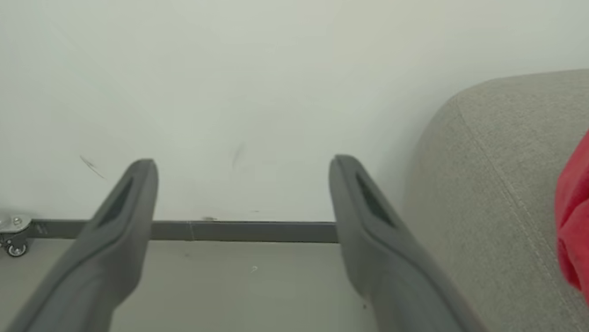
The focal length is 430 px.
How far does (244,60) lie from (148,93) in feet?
0.512

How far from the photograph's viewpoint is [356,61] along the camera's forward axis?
0.581m

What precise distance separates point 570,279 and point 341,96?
387 millimetres

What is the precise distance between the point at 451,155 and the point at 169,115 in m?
0.390

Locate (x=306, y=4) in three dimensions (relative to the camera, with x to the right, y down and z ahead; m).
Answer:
(0.014, -0.197, 0.540)

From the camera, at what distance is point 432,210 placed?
0.481 meters

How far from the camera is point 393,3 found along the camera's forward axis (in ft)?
1.761

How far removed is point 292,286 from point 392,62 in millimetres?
373

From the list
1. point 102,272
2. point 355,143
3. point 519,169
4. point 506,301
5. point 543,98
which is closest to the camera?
point 102,272

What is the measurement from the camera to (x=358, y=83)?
0.600m

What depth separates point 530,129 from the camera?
41.5 cm

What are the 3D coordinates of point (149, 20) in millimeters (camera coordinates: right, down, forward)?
(-191, -194, 554)

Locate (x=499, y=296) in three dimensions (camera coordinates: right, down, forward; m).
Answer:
(0.145, 0.093, 0.343)

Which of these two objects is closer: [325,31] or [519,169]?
[519,169]

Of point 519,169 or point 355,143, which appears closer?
point 519,169

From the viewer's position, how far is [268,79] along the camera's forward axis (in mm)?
601

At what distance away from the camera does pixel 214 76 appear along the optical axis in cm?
60.1

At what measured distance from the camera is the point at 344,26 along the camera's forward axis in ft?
1.822

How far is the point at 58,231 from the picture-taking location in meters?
0.791

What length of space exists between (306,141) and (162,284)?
0.339m

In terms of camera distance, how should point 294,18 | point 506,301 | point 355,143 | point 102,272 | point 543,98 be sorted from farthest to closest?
point 355,143, point 294,18, point 543,98, point 506,301, point 102,272

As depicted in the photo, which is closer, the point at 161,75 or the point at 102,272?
the point at 102,272

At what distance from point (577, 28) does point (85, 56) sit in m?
0.620
